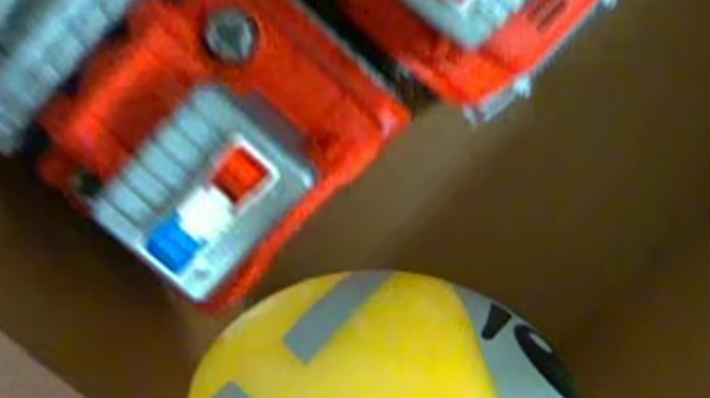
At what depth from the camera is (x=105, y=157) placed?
136 mm

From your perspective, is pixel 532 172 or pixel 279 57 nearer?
pixel 279 57

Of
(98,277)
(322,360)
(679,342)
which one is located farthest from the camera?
(679,342)

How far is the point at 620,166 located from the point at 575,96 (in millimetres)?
24

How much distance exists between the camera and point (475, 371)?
80 mm

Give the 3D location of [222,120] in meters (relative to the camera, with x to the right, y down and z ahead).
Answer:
(-0.021, -0.013, 0.122)

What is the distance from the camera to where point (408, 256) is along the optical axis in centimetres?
21.2

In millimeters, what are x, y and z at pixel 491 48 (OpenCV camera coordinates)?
(28, -31, 151)

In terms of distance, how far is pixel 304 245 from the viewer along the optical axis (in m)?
0.213

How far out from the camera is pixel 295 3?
6.21 inches

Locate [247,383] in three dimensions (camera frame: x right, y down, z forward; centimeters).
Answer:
(-1.2, 2.1, 8.2)

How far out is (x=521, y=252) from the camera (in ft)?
0.691

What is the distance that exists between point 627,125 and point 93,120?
0.141 m

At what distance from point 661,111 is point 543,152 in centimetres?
3.5

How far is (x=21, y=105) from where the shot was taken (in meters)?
0.141

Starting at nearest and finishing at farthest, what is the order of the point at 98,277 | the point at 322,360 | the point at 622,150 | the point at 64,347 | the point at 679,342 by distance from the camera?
the point at 322,360, the point at 64,347, the point at 98,277, the point at 679,342, the point at 622,150

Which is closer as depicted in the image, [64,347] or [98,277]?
[64,347]

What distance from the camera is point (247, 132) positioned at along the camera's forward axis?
12.2 cm

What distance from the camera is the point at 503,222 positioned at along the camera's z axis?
0.687ft

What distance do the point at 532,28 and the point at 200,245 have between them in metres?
0.081

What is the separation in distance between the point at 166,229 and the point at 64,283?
0.112ft

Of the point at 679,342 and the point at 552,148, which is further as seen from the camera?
the point at 552,148
